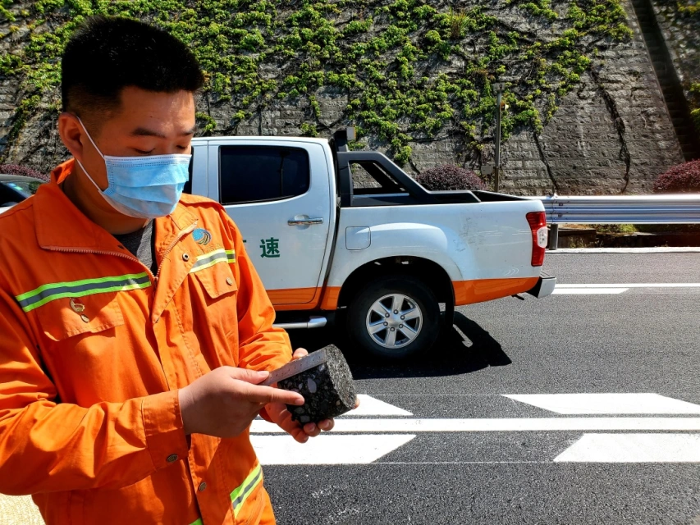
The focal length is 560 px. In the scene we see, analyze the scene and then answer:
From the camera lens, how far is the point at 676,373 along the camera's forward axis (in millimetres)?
4773

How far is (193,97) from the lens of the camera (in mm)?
1417

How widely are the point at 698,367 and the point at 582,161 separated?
1265 cm

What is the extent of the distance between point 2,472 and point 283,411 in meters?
0.61

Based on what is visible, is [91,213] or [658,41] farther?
[658,41]

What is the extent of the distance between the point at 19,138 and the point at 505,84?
569 inches

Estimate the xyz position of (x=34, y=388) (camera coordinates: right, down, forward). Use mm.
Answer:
(-633, 253, 1123)

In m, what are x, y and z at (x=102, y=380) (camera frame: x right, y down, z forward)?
(-0.53, 0.25, 1.19)

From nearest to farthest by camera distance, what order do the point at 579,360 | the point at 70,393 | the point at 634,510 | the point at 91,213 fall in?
the point at 70,393
the point at 91,213
the point at 634,510
the point at 579,360

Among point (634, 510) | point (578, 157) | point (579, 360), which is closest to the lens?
point (634, 510)

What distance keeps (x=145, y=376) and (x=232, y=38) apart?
1753 centimetres

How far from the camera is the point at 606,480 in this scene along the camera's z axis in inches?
124

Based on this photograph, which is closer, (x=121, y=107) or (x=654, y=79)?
(x=121, y=107)

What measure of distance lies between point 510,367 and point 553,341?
0.89m

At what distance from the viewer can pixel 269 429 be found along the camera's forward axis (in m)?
3.94

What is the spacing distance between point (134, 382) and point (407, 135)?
16.0 metres

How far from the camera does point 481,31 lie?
55.9 ft

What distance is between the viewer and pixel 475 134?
54.2 feet

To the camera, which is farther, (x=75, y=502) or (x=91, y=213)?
(x=91, y=213)

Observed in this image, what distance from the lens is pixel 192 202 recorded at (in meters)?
1.64

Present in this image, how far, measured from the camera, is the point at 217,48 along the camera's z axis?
55.5ft

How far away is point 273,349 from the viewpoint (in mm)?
1562

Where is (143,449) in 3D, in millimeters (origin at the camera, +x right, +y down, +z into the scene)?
(-413, 373, 1116)
